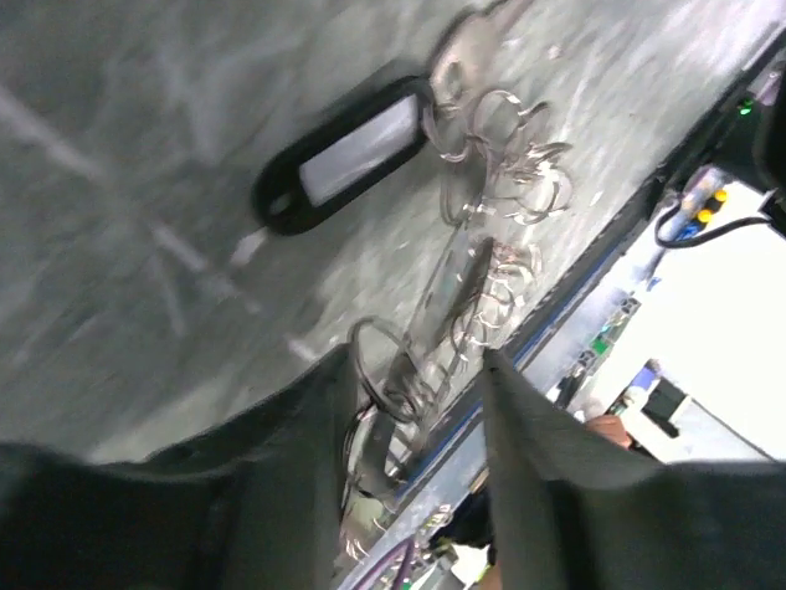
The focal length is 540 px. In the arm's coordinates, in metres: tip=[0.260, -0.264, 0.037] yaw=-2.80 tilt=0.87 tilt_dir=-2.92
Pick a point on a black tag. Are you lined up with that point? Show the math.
Black tag: at (345, 149)
Going straight down, the gripper lands at: (348, 300)
Offset right in the image ≈ 0.006 m
Offset up in the image ≈ 0.054 m
Image right, in the arm's axes = (cos(yaw), sin(yaw)) = (cos(-2.80), sin(-2.80)) = (-0.942, -0.335)
Image up, in the arm's axes = (-sin(yaw), cos(yaw)) = (0.335, -0.942)
Move = offset right * image right + offset up * image up = 0.006 * (-0.942, -0.335) + 0.054 * (0.335, -0.942) = (0.012, -0.053) m
Goal = tip + move = (0.260, -0.264) + (0.012, -0.053) = (0.272, -0.317) m
Length of the move = sqrt(0.012^2 + (-0.053)^2) = 0.054 m
Lined up (within 0.02 m)? 0.054 >= 0.02, so no
